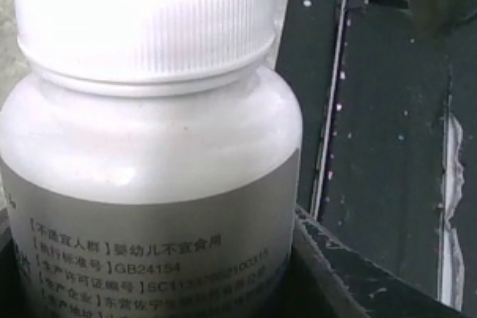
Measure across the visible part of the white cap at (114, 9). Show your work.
Physical span ≈ 3.5 cm
Edges: (16, 9), (274, 9)
Span in pixels = 274 − 16 = 258 px
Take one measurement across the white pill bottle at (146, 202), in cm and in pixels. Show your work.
Physical span ≈ 4.4 cm
Edges: (8, 202), (293, 202)
Span in pixels = 293 − 8 = 285 px
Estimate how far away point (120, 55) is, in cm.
7.7
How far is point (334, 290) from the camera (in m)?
0.089
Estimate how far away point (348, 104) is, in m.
0.340
